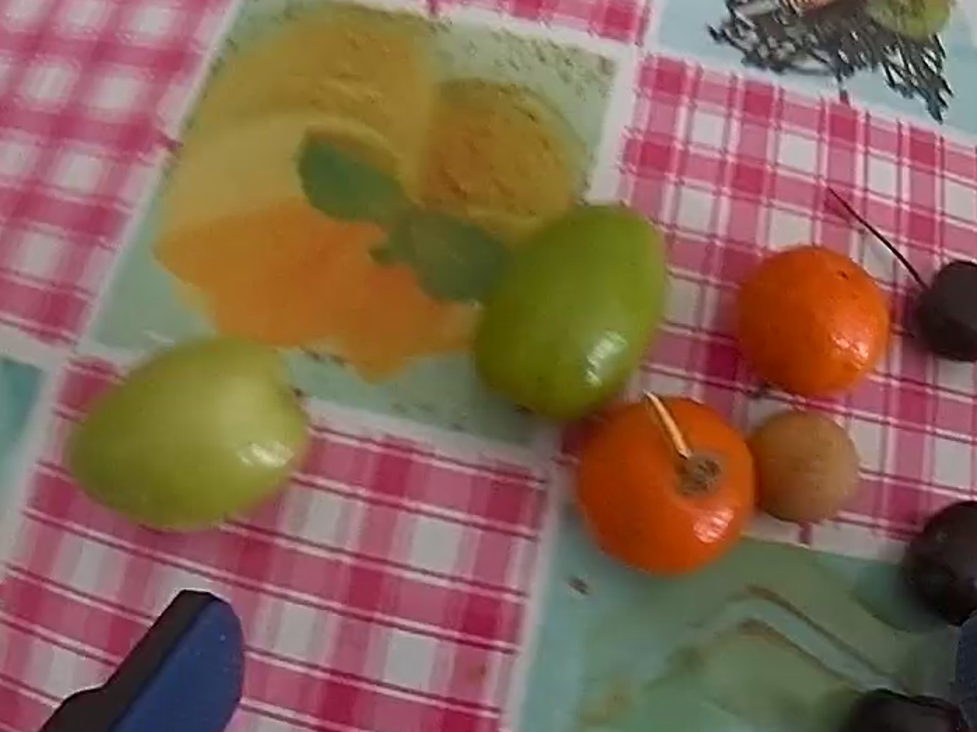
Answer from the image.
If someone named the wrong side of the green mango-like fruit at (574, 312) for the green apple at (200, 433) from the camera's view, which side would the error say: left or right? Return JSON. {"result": "right"}
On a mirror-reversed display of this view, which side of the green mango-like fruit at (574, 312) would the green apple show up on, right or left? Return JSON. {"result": "right"}
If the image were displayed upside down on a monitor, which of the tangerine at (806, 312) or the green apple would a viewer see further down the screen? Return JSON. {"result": "the tangerine"}
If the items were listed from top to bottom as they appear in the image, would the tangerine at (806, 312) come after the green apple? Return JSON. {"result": "no"}
